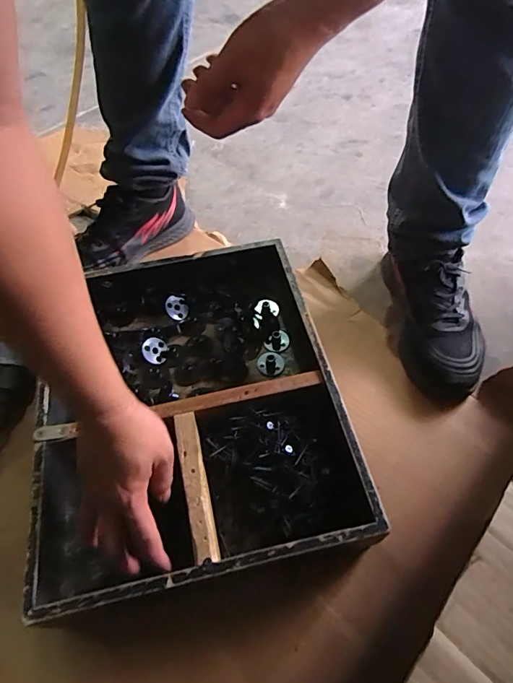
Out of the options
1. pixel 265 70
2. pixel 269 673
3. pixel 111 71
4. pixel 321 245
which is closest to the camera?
pixel 265 70

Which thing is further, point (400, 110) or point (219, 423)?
point (400, 110)

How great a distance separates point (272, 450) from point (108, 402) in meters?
0.187

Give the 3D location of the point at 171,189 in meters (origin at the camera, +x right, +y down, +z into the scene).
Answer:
(-0.135, -0.241, 0.678)

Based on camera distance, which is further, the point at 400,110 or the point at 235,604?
the point at 400,110

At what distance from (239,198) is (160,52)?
1.023 feet

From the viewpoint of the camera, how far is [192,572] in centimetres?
37.4

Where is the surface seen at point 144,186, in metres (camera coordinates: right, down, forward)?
(-0.161, -0.222, 0.613)

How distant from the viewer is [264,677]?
0.396m

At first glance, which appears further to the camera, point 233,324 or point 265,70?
point 233,324

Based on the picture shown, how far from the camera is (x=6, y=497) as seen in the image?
0.497 metres

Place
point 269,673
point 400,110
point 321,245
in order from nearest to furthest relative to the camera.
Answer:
point 269,673, point 321,245, point 400,110

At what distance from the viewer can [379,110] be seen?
96.6cm

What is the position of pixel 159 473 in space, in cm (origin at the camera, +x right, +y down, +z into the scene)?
(-8.9, 12.2, 39.3)

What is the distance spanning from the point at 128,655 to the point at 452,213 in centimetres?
58.7

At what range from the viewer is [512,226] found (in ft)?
2.451

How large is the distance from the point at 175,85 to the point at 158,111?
0.126 feet

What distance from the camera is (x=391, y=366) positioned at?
58.3 cm

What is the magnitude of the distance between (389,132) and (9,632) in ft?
3.361

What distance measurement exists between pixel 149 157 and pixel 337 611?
0.603 meters

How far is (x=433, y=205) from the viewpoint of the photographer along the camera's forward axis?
51.5 cm

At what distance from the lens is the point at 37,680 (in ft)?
1.338

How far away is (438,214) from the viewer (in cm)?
51.9
